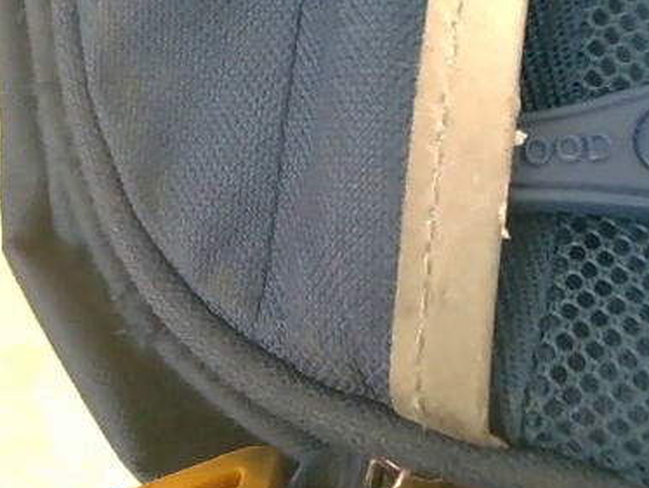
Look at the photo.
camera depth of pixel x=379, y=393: 6.8 cm
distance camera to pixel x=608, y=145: 6.2 cm
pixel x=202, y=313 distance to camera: 7.7 cm
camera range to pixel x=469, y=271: 6.4 cm
